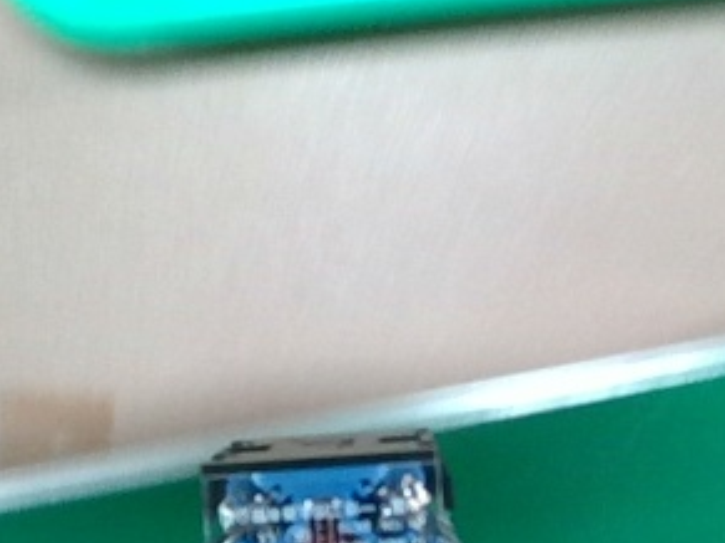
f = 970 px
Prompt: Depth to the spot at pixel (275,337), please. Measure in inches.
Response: 9.7

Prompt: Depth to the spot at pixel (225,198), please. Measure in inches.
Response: 9.7

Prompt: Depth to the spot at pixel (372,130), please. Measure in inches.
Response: 9.7

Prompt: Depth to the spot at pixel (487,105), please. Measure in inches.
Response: 9.7

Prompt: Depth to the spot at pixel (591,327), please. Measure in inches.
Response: 9.8

